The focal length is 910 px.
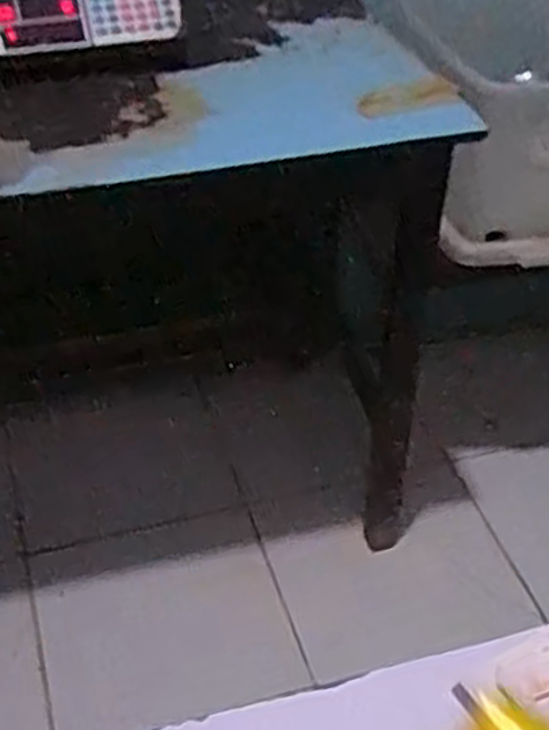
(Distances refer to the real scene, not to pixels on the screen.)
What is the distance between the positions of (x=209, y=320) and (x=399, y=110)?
1.457 ft

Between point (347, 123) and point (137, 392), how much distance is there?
0.63 m

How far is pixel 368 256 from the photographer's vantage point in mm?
1356

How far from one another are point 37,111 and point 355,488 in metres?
0.79

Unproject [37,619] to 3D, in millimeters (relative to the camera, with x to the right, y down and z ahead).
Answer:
(-409, 439, 1528)

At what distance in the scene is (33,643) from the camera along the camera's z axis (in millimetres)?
1522

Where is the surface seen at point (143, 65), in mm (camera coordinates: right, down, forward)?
(-176, -395, 1287)

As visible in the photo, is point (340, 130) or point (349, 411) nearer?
point (340, 130)

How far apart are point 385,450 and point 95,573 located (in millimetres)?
562

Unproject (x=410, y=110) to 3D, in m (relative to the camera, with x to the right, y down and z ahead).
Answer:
(0.161, -0.299, 1.143)

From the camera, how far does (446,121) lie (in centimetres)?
111.7

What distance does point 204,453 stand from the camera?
1.58m

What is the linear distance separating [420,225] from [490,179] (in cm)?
11.1

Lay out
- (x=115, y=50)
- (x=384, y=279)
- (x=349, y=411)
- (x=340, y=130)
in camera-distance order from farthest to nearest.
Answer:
(x=349, y=411) → (x=384, y=279) → (x=115, y=50) → (x=340, y=130)

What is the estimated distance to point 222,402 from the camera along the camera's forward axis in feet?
5.03

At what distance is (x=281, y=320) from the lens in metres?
1.44

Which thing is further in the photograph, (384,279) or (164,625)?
(164,625)

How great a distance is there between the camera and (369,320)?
1443 mm

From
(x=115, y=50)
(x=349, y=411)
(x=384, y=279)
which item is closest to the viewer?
(x=115, y=50)

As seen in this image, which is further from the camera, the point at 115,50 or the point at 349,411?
the point at 349,411

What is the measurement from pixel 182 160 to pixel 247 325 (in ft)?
1.45

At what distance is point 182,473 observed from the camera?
5.236ft

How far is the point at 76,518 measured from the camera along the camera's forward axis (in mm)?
1604
